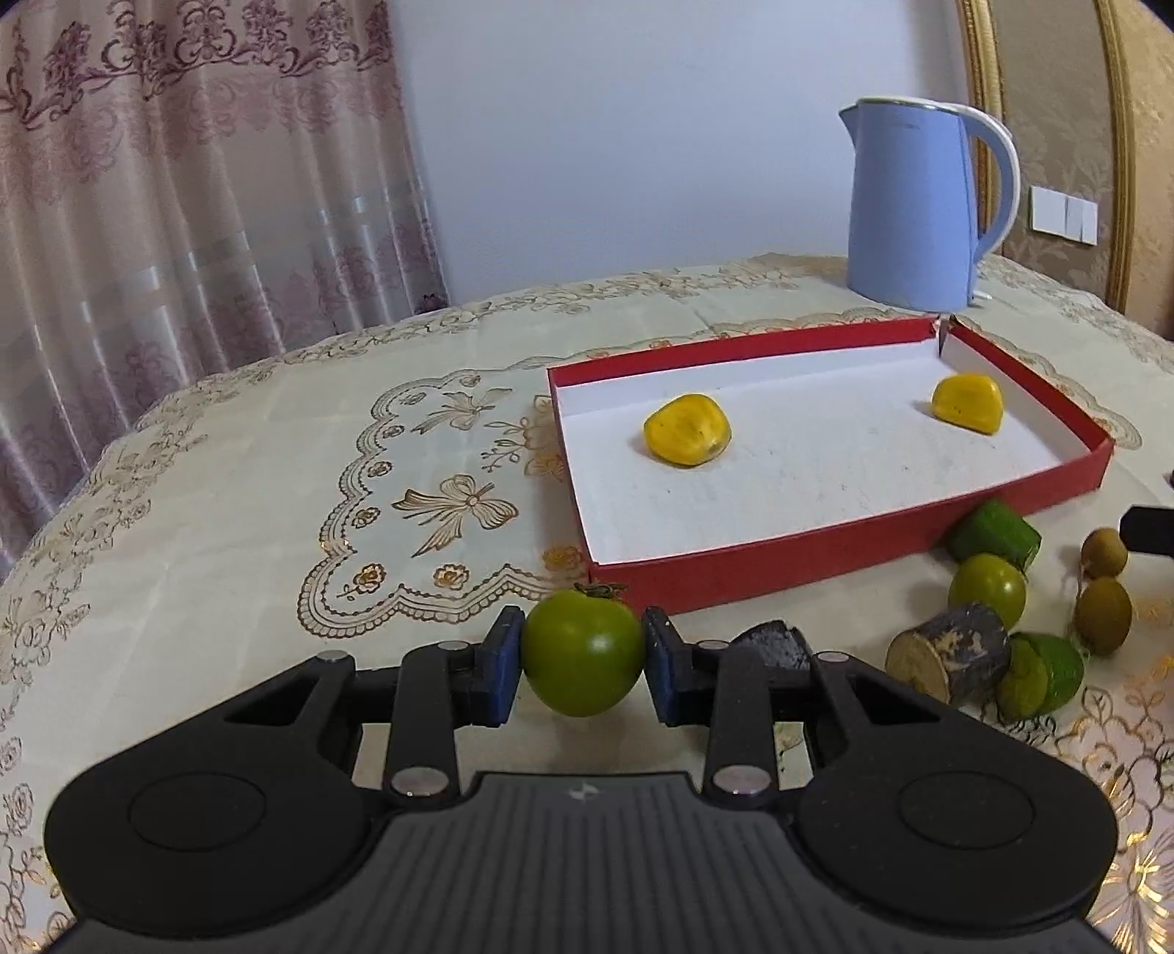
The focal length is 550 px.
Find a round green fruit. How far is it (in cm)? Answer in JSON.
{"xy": [583, 650], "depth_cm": 12.8}
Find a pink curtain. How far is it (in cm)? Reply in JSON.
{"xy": [183, 184], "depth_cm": 65.0}
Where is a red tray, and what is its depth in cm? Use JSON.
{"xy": [770, 562], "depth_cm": 20.1}
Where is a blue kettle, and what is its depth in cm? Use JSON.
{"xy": [920, 206], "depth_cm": 42.9}
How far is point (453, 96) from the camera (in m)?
1.03
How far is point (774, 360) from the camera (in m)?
0.36
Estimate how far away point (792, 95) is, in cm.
88.3
